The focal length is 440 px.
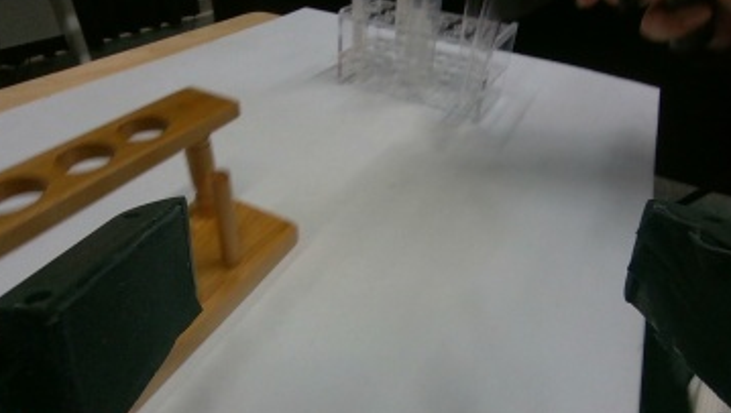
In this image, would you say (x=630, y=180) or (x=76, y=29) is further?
(x=76, y=29)

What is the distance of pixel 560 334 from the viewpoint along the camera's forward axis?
0.229 m

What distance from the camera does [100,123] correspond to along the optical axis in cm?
37.0

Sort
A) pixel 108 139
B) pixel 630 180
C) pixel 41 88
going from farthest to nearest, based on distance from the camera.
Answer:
pixel 41 88, pixel 630 180, pixel 108 139

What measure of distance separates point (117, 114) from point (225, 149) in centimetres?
11.7

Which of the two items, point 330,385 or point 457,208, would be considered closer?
point 330,385

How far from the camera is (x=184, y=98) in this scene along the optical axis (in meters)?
0.225

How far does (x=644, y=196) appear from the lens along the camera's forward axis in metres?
0.332

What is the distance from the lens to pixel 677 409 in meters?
0.200

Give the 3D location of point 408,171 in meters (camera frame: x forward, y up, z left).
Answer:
(0.339, 0.027, -0.033)

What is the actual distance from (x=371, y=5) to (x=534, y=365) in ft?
1.243

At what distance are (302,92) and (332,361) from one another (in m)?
0.301

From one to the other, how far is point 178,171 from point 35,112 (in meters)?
0.165

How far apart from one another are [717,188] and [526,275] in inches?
50.39

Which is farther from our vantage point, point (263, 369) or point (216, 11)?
point (216, 11)

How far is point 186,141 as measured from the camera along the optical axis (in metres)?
0.204

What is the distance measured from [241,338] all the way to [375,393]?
70 millimetres

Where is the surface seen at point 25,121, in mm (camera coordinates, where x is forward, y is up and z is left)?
(363, 71, 283)

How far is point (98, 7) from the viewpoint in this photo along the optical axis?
2.013m

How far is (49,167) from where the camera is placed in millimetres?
171

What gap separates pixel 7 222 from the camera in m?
0.147

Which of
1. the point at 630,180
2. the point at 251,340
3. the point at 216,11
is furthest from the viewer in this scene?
the point at 216,11

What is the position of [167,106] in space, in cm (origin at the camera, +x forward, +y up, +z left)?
(21.7, 4.9, 9.8)
